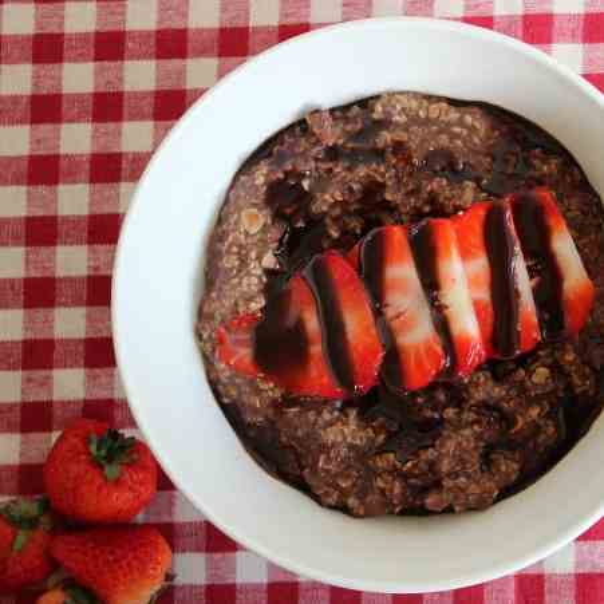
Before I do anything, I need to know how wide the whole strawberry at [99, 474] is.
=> Looks like 1.2 in.
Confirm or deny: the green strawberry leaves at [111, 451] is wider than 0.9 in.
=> nope
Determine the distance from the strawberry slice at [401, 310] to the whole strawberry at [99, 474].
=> Roughly 3.6 in in a straight line.
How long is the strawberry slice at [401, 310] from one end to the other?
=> 1.6 in end to end.
